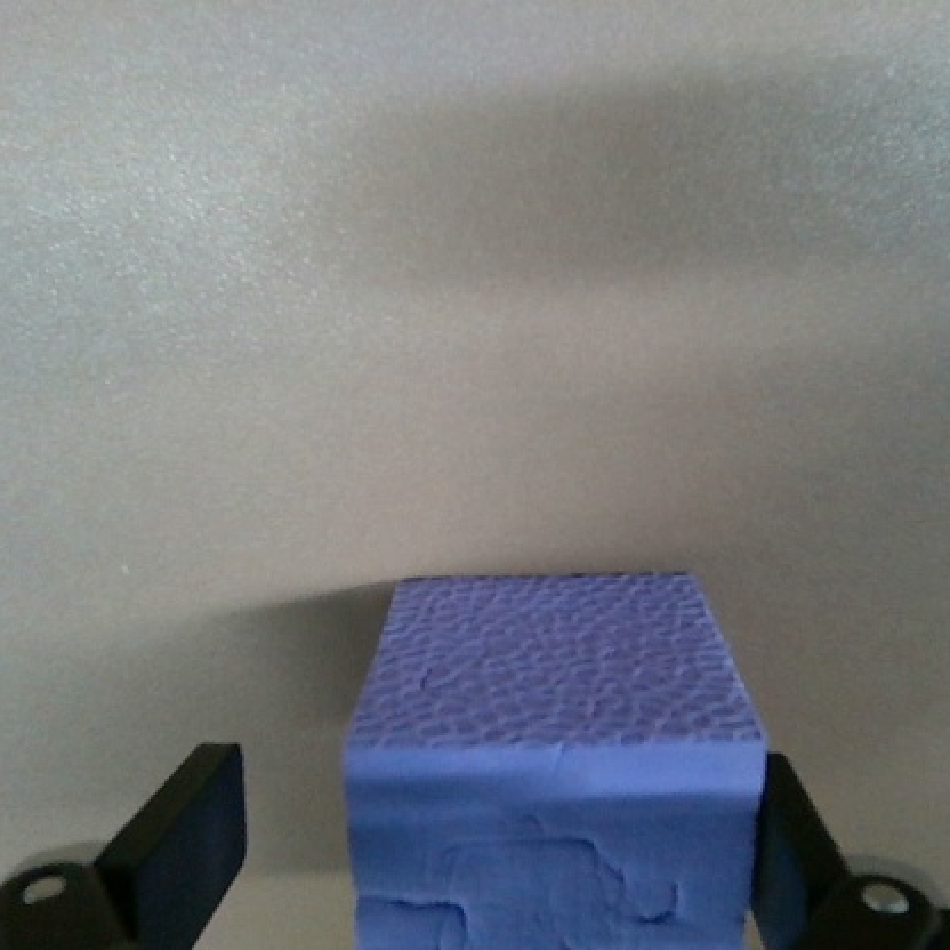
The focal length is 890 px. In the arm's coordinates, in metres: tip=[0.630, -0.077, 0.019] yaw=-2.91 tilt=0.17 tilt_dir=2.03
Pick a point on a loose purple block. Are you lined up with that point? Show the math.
Loose purple block: at (553, 811)
Where the gripper would land: (492, 801)
Offset right in the image ≈ 0.010 m
Offset up in the image ≈ 0.021 m
Image right, in the arm's axes = (cos(yaw), sin(yaw)) = (cos(-2.91), sin(-2.91)) = (-0.973, -0.230)
Image up, in the arm's axes = (-sin(yaw), cos(yaw)) = (0.230, -0.973)
Move = offset right × image right + offset up × image up = 0.010 × (-0.973, -0.230) + 0.021 × (0.230, -0.973) = (-0.005, -0.023) m
Target = tip + move = (0.630, -0.077) + (-0.005, -0.023) = (0.625, -0.100) m
Length of the move = √((-0.005)² + (-0.023)²) = 0.024 m
Lined up (within 0.02 m)? 0.024 ≥ 0.02, so no
